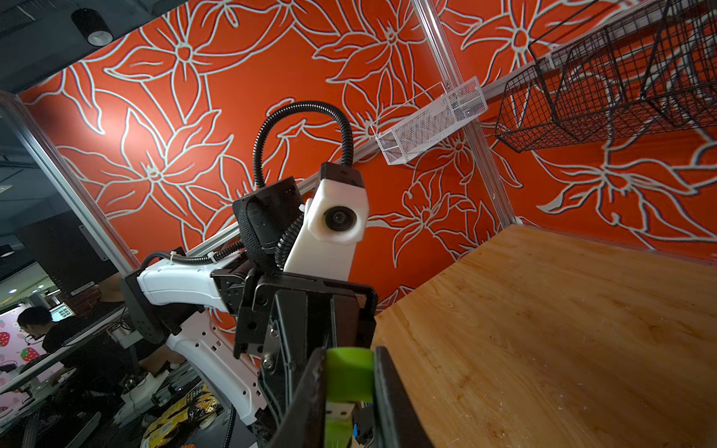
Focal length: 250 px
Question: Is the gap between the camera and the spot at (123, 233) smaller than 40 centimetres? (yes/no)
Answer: No

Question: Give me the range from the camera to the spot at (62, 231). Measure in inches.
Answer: 27 inches

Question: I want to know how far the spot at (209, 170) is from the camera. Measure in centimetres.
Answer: 68 centimetres

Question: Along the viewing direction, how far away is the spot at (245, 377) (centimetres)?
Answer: 43 centimetres

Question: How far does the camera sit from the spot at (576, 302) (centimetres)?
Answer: 47 centimetres

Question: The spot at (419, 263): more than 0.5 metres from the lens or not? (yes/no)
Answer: Yes

